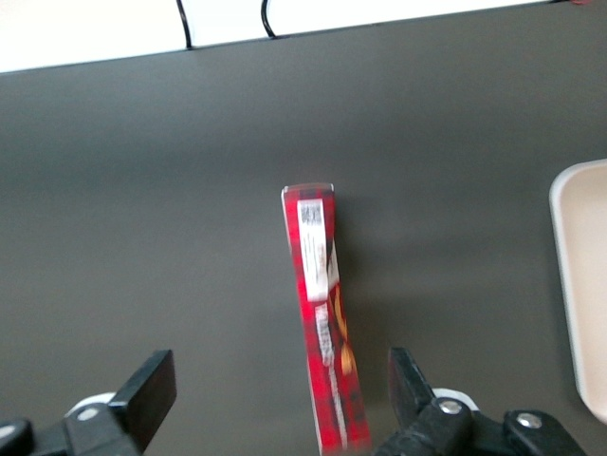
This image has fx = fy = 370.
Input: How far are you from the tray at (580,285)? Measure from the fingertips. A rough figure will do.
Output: 37 cm
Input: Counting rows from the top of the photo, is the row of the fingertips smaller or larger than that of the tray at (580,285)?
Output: Larger
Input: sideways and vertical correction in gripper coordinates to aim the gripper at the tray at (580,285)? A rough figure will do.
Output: 30 cm right, 4 cm down
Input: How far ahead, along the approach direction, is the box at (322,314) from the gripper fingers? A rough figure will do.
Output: 12 cm
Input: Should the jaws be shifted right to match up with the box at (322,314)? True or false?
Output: True
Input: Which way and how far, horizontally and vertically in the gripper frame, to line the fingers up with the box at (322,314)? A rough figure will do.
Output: 3 cm right, 3 cm down
